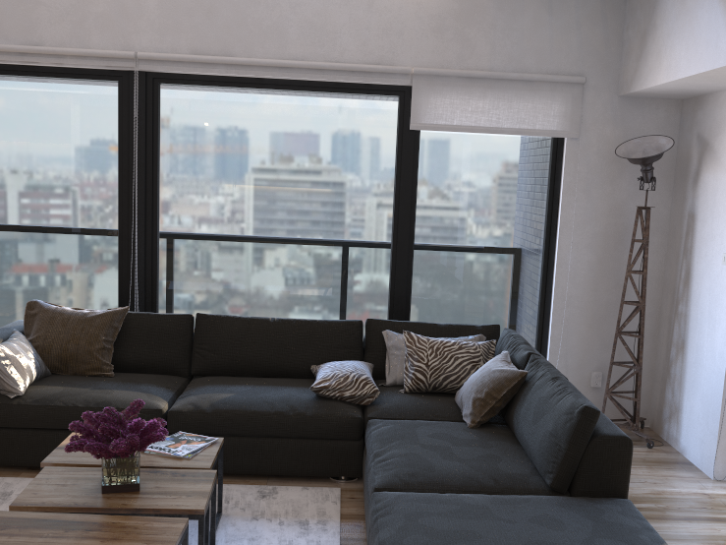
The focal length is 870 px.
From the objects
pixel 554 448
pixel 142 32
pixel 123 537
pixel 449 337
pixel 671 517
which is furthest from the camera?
pixel 142 32

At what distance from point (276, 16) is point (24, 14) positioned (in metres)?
1.46

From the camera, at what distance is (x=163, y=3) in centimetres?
518

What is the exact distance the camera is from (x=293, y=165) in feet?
17.7

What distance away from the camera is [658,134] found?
533 cm

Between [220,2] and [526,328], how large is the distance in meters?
2.70

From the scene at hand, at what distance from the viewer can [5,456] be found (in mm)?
4216

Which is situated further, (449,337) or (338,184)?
(338,184)

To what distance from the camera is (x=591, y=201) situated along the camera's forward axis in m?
5.36

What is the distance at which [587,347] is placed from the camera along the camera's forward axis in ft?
17.9

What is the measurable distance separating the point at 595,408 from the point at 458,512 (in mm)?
691

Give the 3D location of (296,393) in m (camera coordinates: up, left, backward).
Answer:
(-0.62, 0.35, -4.49)

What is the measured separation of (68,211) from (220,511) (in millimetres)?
2439

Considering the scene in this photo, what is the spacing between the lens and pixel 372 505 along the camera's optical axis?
315 centimetres

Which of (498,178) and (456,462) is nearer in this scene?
(456,462)

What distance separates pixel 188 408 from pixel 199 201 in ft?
5.26

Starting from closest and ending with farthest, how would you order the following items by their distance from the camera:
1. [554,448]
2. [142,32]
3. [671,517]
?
[554,448] → [671,517] → [142,32]

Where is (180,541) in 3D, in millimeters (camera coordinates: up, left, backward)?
(-857, 583, -2747)

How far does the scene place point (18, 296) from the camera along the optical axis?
5.44 metres

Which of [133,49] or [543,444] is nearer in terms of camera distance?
[543,444]

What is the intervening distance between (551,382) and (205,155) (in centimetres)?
268

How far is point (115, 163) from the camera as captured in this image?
536 centimetres

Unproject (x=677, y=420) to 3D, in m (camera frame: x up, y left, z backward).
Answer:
(-0.87, -1.86, -5.07)
